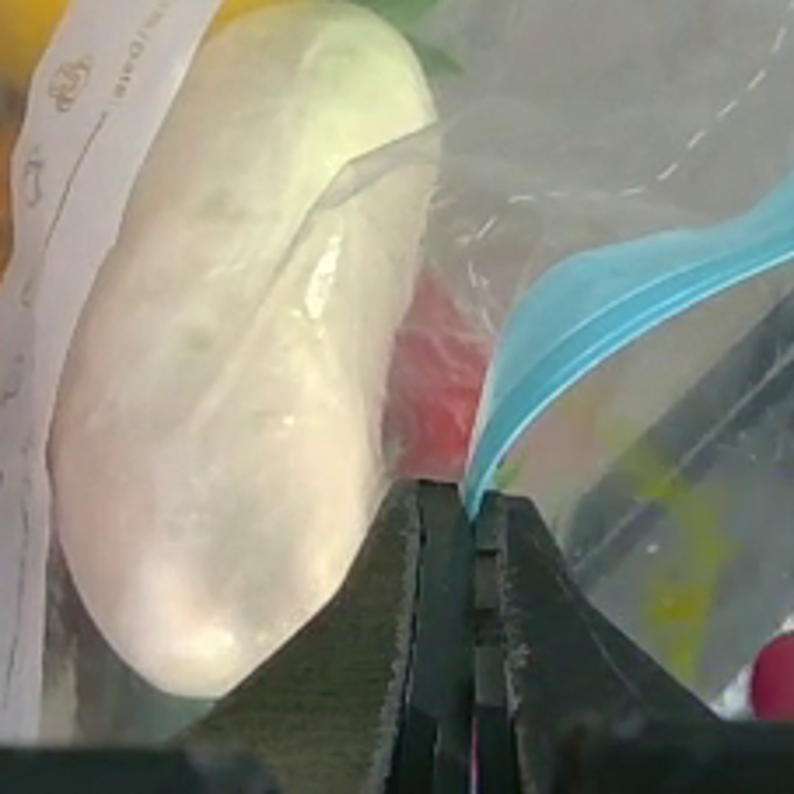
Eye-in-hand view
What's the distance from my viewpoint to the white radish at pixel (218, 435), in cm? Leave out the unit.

20.3

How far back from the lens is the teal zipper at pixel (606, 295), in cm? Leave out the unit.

14.7

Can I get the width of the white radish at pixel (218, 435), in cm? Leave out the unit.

4.8

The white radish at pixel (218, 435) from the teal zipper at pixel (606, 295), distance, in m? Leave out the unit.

0.079

